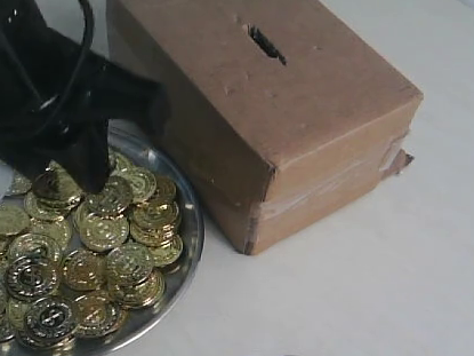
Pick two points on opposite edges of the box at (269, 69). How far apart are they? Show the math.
True size: about 16.2 cm
Edges: (160, 143), (341, 22)
Size in pixels = sqrt((341 - 160)^2 + (143 - 22)^2) = 218 px
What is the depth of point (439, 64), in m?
0.572
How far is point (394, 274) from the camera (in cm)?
42.6
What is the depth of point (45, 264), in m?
0.376
